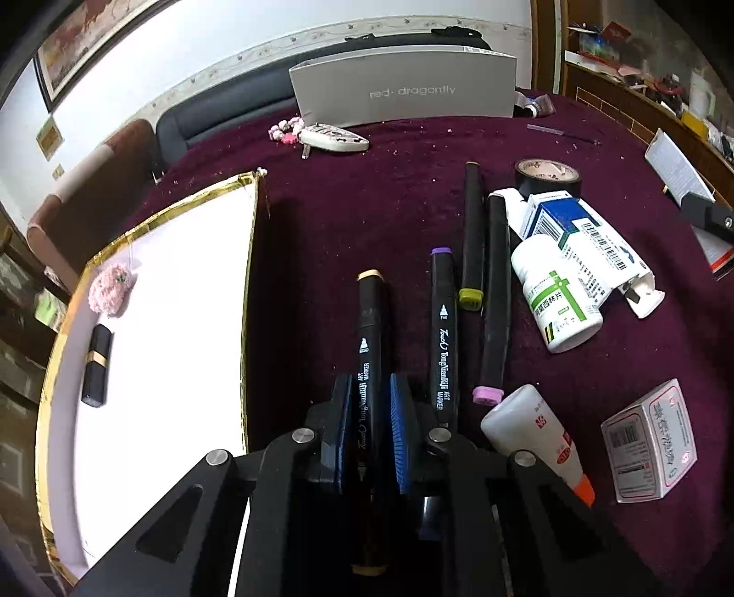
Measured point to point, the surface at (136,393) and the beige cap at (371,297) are 178 mm apart.
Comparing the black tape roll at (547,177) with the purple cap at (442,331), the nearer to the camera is the purple cap.
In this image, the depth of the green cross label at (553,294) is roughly 112 mm.
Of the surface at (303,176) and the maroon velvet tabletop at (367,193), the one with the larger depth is the surface at (303,176).
